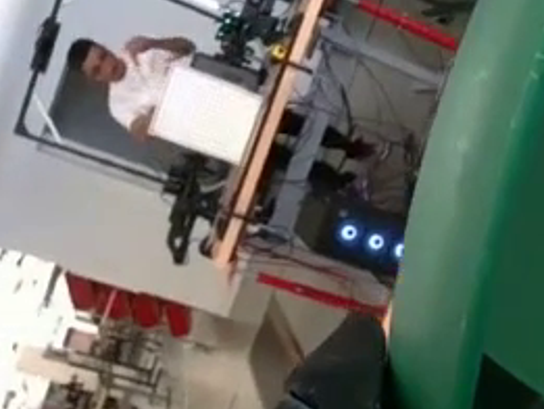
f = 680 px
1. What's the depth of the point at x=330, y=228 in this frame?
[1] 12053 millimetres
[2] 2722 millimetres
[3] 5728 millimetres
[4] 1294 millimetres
2
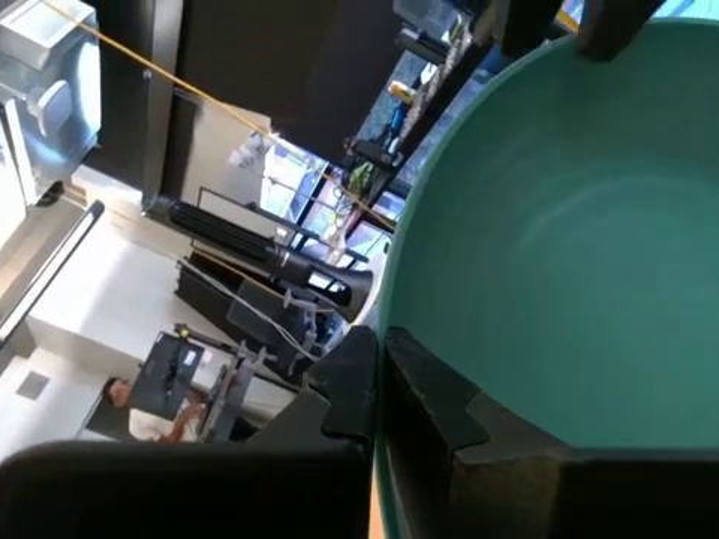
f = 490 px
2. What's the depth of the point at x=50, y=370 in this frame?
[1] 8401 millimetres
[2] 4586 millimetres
2
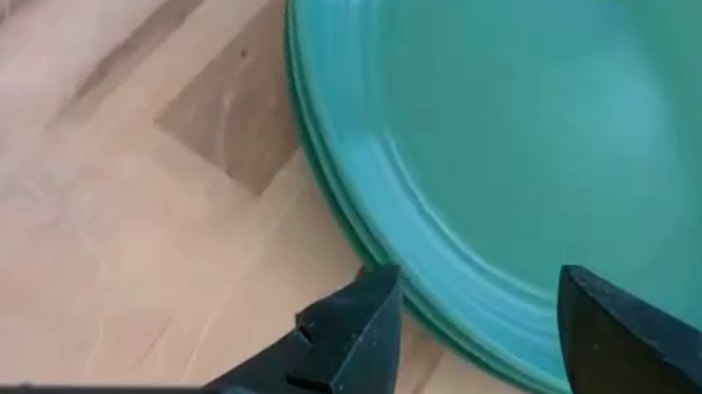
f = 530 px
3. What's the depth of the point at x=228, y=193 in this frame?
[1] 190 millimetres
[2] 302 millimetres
1
